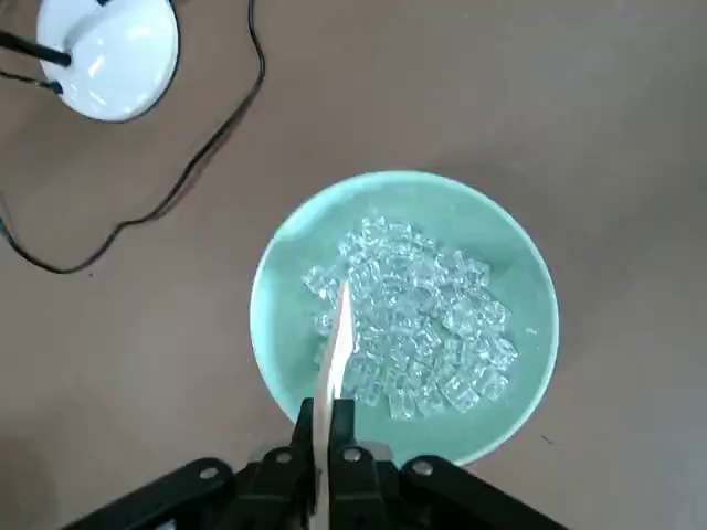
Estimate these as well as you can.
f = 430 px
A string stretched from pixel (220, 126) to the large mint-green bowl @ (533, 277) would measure 29.4 cm.
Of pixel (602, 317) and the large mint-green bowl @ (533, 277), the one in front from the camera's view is the large mint-green bowl @ (533, 277).
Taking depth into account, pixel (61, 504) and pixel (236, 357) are 27.6 cm apart.
